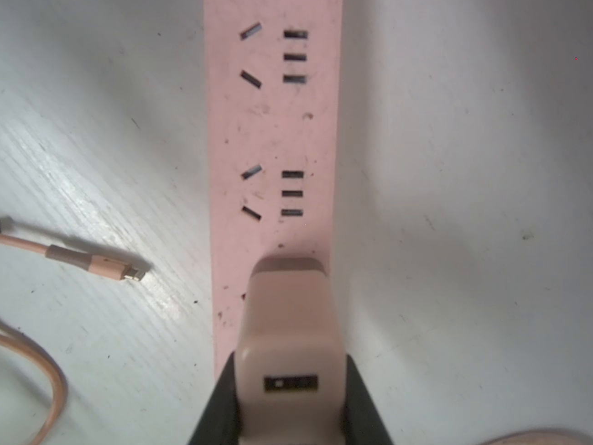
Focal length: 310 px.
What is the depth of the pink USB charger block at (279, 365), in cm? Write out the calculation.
True span ≈ 2.3 cm
Edge pixels: (234, 365), (346, 365)
Apparent span = 346 − 234 = 112 px
Distance = focal length × true span / apparent span = 310 × 2.3 / 112 = 6.4 cm
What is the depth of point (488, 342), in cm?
13.5
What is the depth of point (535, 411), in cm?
14.3
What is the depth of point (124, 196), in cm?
11.6
